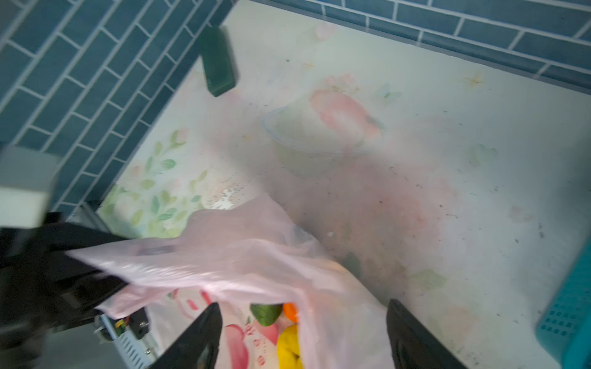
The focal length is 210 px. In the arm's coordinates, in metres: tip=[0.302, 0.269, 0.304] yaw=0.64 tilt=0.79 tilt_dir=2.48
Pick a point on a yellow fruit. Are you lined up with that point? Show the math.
Yellow fruit: pixel (288, 346)
Spot straight below the gripper: (342, 272)
Offset right in the picture ≈ -0.087 m
Offset up in the picture ≈ -0.101 m
Picture right, in the arm's axes = (cos(yaw), sin(yaw)) = (cos(0.64), sin(0.64)) = (0.802, 0.597)
Picture up, in the arm's axes = (-sin(yaw), cos(yaw)) = (-0.597, 0.802)
Move = offset right × picture right + offset up × picture up = -0.087 × (0.802, 0.597) + (-0.101) × (-0.597, 0.802) = (-0.009, -0.133) m
Goal = tip + move = (0.302, 0.269) + (-0.009, -0.133) = (0.293, 0.136) m
Length of the move = √((-0.009)² + (-0.133)²) = 0.133 m
Lined up (within 0.02 m)? 0.133 ≥ 0.02, so no
